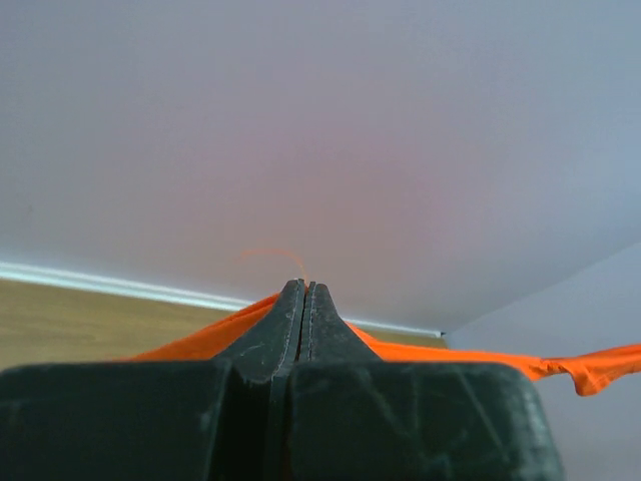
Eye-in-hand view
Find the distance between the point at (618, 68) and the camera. Approx. 42.3 cm
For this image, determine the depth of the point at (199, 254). Approx. 59.5 cm
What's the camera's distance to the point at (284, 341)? Approx. 8.7 cm
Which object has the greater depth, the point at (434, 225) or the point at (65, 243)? The point at (434, 225)
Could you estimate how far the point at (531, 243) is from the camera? Approx. 72.6 cm
